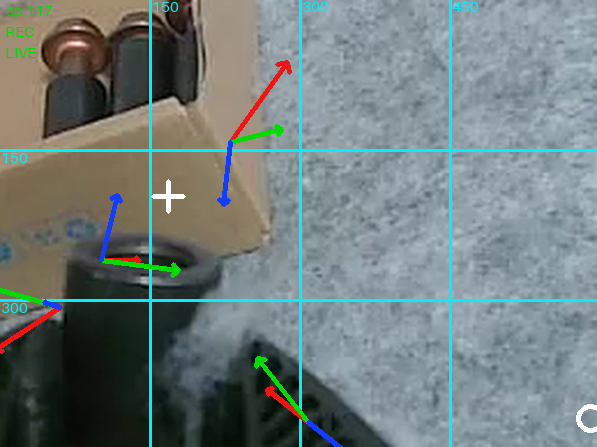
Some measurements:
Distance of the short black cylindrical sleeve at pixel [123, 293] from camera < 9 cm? No
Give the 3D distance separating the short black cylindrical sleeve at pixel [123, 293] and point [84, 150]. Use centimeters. 9.4 cm
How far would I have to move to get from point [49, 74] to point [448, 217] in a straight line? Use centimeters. 14.7 cm
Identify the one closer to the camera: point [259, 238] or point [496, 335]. Point [496, 335]
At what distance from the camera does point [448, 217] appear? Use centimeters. 22.4 cm
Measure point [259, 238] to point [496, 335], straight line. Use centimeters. 5.8 cm
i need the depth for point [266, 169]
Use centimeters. 24.8 cm
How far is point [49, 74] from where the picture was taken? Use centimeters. 31.4 cm
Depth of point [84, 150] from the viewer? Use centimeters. 21.0 cm
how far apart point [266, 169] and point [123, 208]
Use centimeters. 4.0 cm
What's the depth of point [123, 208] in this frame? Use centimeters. 22.4 cm
